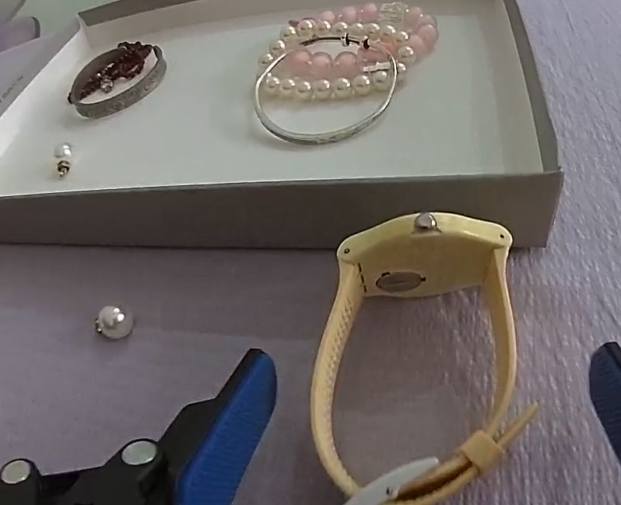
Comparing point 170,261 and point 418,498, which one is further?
point 170,261

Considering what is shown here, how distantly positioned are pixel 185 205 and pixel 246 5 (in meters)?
0.208

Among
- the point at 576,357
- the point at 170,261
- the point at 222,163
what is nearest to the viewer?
the point at 576,357

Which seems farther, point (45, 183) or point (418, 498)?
point (45, 183)

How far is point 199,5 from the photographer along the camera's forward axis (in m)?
0.308

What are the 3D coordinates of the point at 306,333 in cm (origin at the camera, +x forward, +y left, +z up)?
(15.0, 0.2, -2.5)

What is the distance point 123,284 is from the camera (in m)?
0.181

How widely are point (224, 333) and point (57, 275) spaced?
9.5cm

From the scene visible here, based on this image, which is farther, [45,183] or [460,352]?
[45,183]

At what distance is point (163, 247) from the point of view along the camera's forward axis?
0.183m

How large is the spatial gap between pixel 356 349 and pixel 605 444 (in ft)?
0.255

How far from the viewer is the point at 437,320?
142 mm

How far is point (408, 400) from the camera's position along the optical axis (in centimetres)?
12.9

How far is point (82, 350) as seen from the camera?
166 millimetres

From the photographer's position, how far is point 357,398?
0.437 feet

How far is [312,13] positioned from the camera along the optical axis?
0.282 m

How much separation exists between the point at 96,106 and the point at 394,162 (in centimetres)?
18.7

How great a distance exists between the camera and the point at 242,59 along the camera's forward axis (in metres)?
0.265

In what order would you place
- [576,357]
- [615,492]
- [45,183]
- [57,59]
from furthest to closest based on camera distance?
[57,59], [45,183], [576,357], [615,492]

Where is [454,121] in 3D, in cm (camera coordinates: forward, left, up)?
(19.3, -6.0, 5.6)

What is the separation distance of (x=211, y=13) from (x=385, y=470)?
1.013 ft

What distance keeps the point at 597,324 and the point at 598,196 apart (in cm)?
5.6

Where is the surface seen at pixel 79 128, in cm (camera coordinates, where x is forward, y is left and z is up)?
(26.4, 14.5, 7.1)
